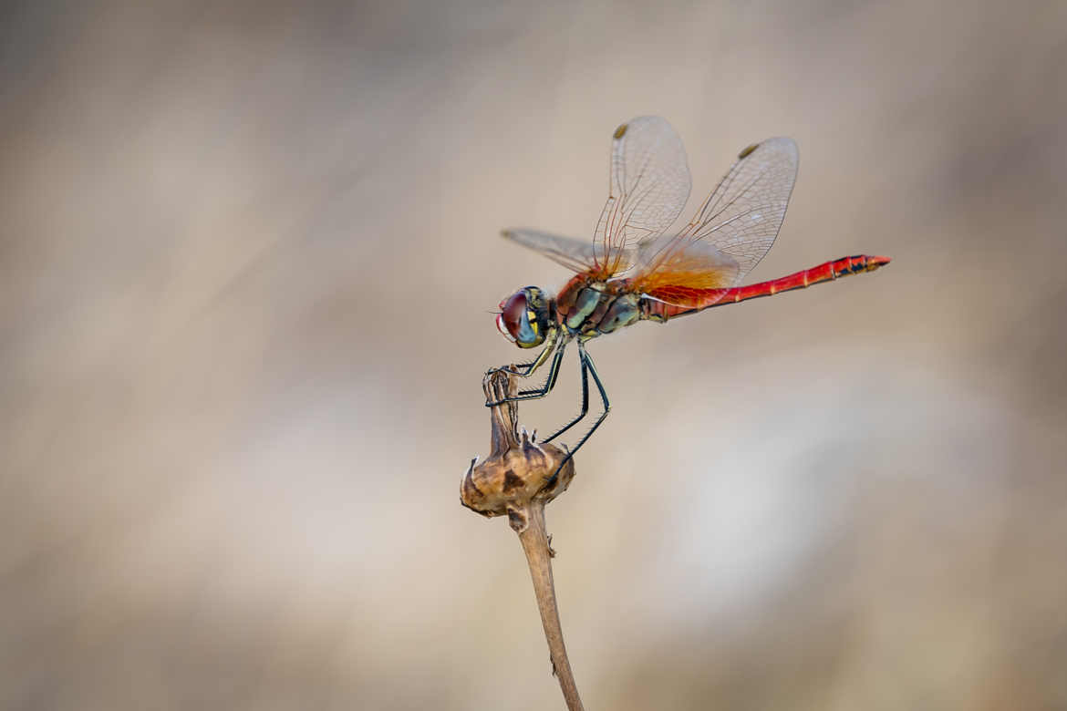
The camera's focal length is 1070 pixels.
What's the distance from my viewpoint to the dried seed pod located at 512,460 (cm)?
8.8
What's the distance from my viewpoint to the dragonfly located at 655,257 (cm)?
11.0
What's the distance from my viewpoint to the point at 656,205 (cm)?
11.6
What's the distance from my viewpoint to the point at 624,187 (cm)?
11.5
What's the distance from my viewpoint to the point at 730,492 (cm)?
15.4
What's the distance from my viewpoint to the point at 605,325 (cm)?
11.0
